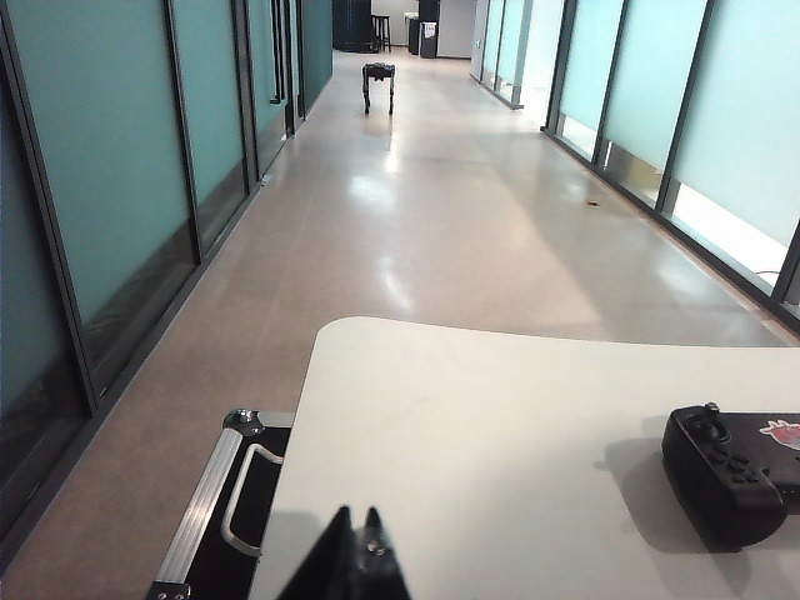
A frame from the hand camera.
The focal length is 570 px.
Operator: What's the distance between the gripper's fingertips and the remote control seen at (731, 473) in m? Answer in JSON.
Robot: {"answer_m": 0.383}
